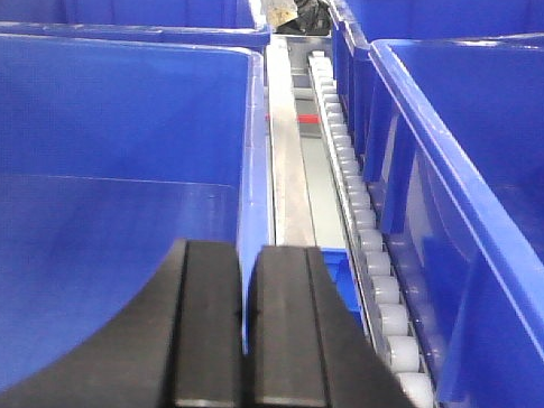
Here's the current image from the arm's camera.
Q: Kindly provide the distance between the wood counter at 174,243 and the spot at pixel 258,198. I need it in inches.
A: Not in this picture.
Q: Give the pixel coordinates of the roller track.
A: 363,240
